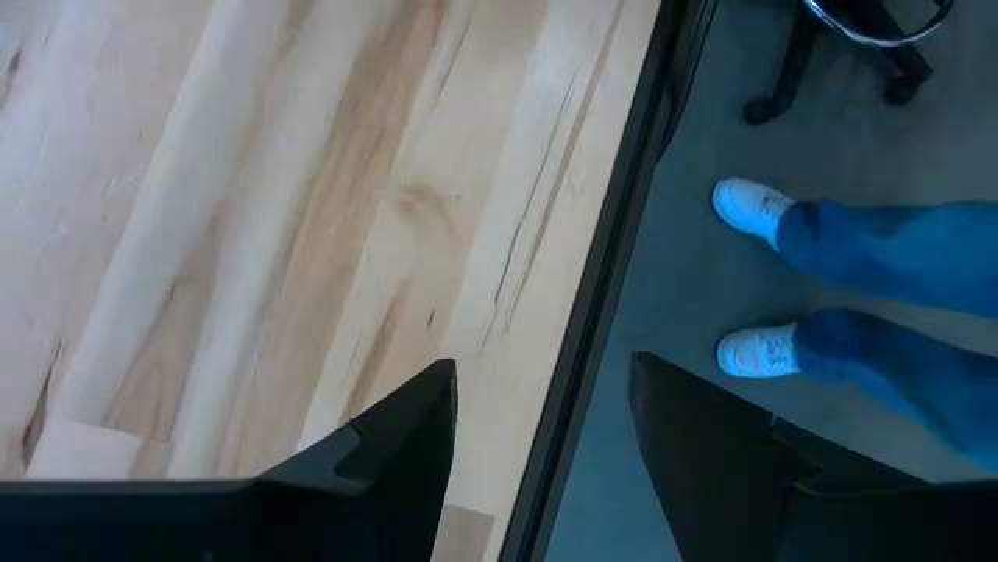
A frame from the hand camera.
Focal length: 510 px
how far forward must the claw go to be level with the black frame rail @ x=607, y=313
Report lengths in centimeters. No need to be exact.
13 cm.
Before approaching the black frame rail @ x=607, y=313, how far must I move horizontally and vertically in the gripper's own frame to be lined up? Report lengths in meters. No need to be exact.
Right 0.04 m, then down 0.04 m.
